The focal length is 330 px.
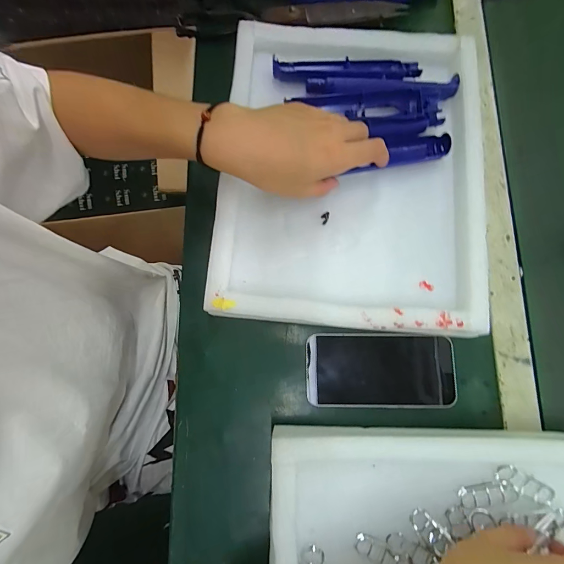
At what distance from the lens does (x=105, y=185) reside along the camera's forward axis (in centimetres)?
82.6

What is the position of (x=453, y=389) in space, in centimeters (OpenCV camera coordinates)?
(18.4, 11.5, 35.4)

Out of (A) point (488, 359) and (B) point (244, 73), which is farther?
(B) point (244, 73)

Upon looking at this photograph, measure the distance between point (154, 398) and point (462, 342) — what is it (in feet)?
1.42

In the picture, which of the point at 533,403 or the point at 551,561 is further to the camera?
the point at 533,403

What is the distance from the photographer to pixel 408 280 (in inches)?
14.44

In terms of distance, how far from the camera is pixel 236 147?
0.926 ft

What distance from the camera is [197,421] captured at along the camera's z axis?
351 millimetres

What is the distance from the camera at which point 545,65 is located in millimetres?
602

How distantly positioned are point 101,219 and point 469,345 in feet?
2.14

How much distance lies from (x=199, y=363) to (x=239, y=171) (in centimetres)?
20.9

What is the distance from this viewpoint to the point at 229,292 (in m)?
0.34

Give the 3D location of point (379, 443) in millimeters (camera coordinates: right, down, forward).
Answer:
(88, 147, 301)

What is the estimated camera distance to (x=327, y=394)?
1.147 feet

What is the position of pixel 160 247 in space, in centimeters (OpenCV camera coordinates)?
(-23.3, -6.6, 63.3)

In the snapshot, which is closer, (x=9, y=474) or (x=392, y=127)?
(x=9, y=474)

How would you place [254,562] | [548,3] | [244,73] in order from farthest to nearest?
[548,3]
[244,73]
[254,562]

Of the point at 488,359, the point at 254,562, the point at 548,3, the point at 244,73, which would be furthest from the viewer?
the point at 548,3

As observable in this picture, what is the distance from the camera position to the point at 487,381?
0.36 meters

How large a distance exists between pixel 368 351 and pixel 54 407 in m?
0.30

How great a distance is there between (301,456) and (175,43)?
813 mm

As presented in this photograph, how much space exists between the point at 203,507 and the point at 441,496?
0.23 meters

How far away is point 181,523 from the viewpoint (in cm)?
33.6
